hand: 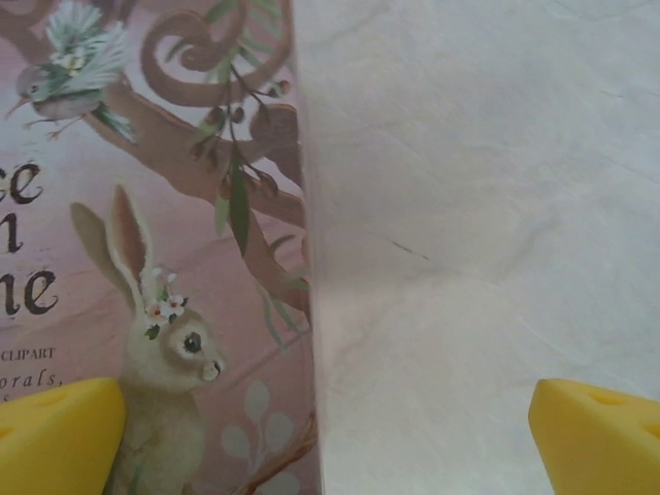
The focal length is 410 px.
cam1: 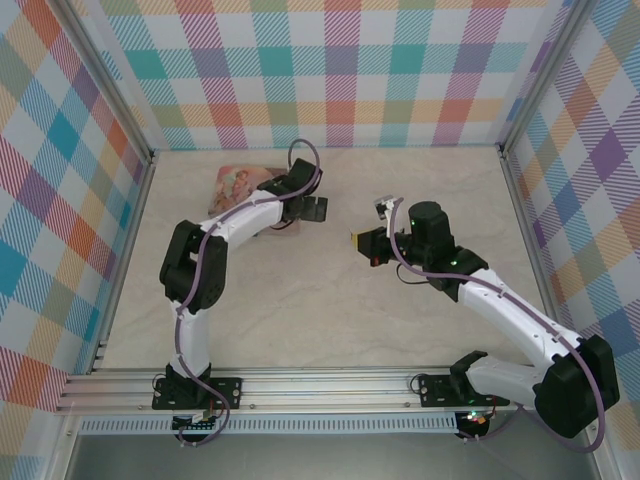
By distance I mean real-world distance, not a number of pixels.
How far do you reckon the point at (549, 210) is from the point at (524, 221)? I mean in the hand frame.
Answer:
0.5 inches.
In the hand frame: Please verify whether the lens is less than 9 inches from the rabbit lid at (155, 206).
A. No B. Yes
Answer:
B. Yes
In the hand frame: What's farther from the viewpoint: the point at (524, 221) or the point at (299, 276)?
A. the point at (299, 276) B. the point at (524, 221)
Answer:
B. the point at (524, 221)
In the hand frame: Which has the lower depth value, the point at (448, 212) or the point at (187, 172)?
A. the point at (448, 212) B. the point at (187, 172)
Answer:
B. the point at (187, 172)
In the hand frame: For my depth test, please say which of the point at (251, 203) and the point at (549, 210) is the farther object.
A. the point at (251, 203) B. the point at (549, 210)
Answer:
B. the point at (549, 210)
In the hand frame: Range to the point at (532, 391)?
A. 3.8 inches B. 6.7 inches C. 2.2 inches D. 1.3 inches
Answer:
B. 6.7 inches
